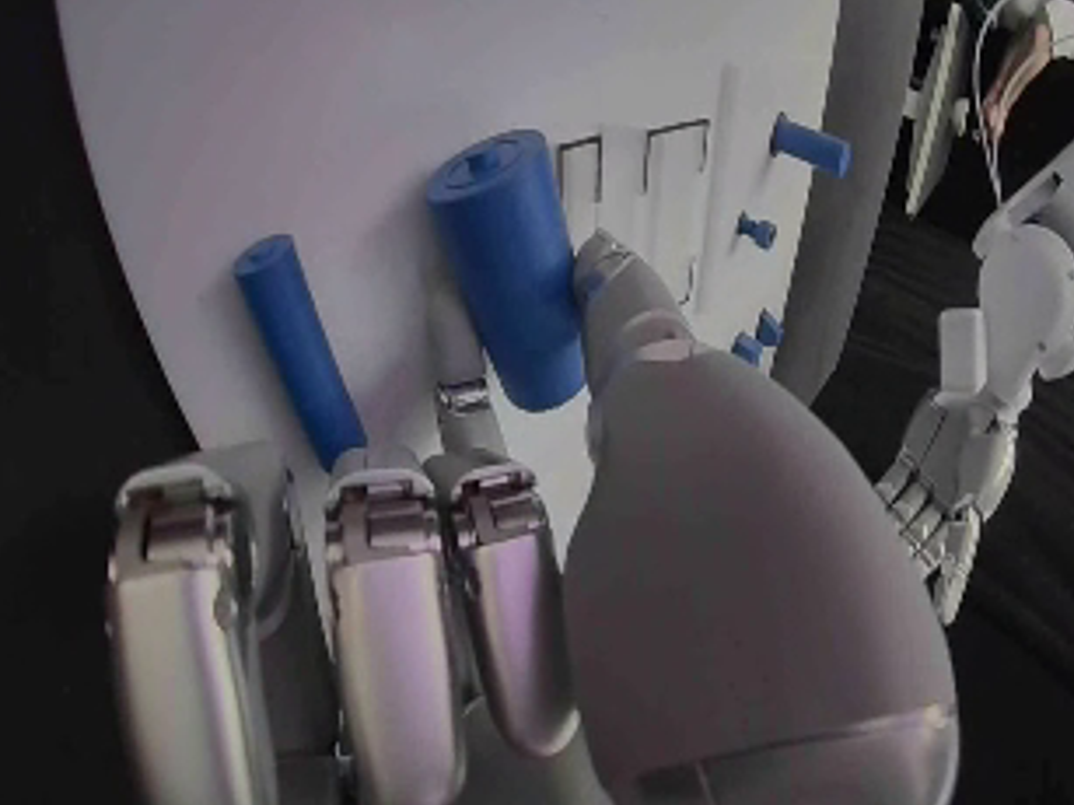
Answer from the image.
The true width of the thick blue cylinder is 3.2 cm.
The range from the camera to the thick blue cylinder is 11.7 cm.
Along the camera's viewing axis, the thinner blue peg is 9.7 cm out.
